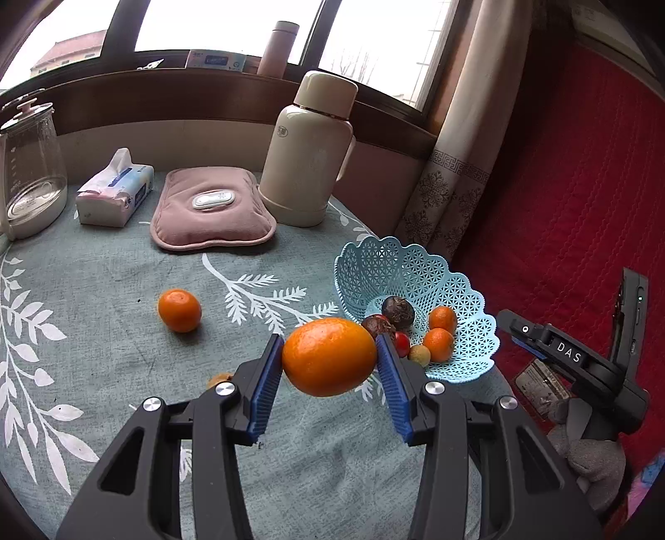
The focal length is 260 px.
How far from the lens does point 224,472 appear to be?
0.043 meters

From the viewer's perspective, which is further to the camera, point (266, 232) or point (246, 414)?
point (266, 232)

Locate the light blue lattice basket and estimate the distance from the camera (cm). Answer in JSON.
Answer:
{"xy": [470, 332], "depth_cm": 29.0}

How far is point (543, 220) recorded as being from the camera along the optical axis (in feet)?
2.336

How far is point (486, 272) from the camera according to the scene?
919mm

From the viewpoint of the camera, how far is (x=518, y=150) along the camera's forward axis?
2.429ft

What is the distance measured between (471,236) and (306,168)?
2.891ft

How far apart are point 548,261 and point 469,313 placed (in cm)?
76.2

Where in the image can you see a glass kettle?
[31,166]

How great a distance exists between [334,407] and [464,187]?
2.986 ft

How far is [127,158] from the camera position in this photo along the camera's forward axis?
288mm

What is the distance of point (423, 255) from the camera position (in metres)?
0.352

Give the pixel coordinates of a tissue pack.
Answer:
(114, 189)

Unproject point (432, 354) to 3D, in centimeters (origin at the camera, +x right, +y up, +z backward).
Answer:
(11.2, -8.7, -25.2)

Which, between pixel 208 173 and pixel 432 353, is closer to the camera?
pixel 432 353

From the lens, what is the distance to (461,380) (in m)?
0.199

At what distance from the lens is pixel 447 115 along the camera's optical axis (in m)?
0.725

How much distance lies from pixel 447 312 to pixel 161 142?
0.603 meters

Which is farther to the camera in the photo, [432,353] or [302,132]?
[302,132]

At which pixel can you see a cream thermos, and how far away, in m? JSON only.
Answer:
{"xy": [308, 150], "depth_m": 0.338}

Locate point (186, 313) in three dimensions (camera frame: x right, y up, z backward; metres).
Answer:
(-0.122, -0.033, -0.192)
